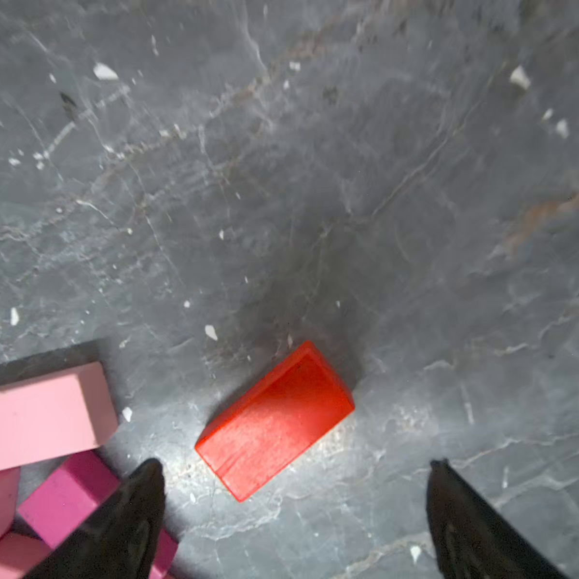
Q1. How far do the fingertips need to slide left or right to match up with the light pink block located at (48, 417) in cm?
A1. Left: 9.9 cm.

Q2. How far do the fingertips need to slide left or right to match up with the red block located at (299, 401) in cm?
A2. Left: 0.1 cm.

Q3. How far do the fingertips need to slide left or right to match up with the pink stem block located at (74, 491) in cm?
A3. Left: 9.1 cm.

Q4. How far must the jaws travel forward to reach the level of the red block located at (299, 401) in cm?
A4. Roughly 2.8 cm.

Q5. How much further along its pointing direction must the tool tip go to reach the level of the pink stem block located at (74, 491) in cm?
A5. Roughly 2.0 cm.

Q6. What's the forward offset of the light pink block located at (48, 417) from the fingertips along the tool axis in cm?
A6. Roughly 3.0 cm.

